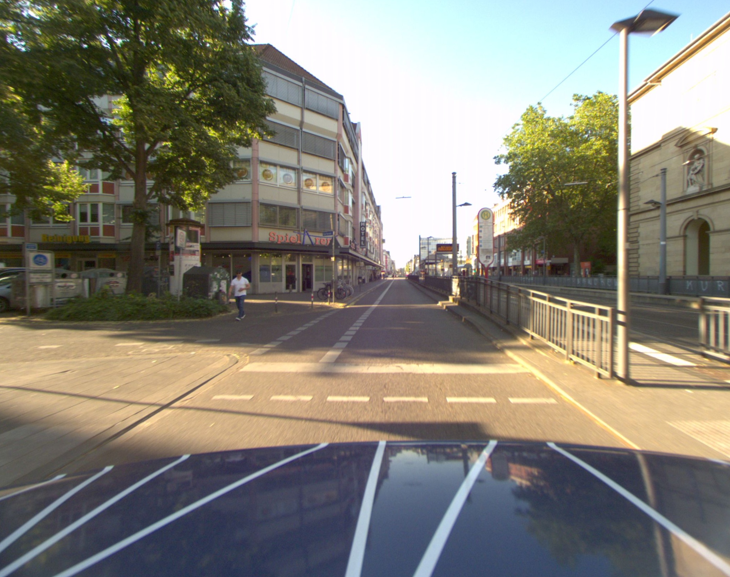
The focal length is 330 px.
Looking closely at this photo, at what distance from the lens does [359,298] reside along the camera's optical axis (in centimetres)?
2214

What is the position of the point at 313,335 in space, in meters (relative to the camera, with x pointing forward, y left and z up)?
(8.75, 1.33, -1.24)

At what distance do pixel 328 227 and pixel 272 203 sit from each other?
4.94 m

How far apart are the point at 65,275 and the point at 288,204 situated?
47.0 ft

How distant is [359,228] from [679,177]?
27.4m

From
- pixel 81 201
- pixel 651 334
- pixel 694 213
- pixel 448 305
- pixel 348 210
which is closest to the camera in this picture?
pixel 651 334

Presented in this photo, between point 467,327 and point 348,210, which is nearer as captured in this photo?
point 467,327

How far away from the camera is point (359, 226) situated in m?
37.1

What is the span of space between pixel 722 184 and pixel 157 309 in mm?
29273

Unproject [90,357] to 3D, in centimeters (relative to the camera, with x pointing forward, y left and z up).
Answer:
(684, 539, -135)

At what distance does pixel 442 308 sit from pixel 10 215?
80.8ft

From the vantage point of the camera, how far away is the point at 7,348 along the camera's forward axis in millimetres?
7708

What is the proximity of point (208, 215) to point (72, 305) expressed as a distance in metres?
12.8

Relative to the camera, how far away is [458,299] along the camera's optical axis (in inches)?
552

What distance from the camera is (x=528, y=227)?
3818 cm

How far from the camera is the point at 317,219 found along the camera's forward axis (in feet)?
85.7

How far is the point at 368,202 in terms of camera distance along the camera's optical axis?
51.0 meters

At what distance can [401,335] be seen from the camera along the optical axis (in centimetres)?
826

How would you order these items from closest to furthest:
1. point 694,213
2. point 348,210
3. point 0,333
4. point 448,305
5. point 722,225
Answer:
point 0,333, point 448,305, point 722,225, point 694,213, point 348,210

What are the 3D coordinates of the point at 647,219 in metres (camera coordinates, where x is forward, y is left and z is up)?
(23.79, -21.81, 5.30)

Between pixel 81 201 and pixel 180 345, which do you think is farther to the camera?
pixel 81 201

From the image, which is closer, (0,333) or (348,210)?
(0,333)

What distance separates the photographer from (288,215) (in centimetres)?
2646
